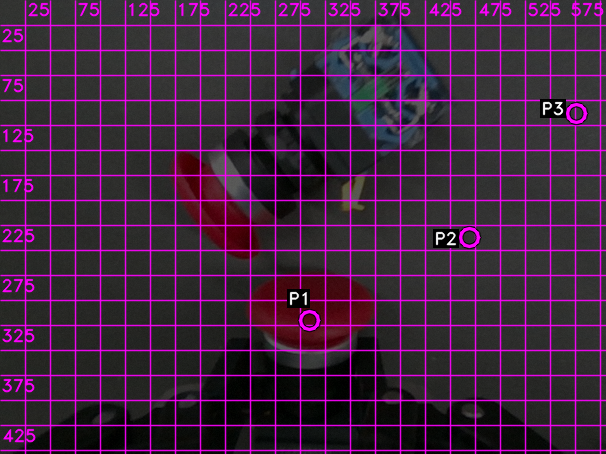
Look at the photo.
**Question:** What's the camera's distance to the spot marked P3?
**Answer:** 14.2 cm

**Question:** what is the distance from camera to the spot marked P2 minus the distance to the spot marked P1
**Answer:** 2.6 cm

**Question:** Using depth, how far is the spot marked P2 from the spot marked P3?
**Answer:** 5.3 cm

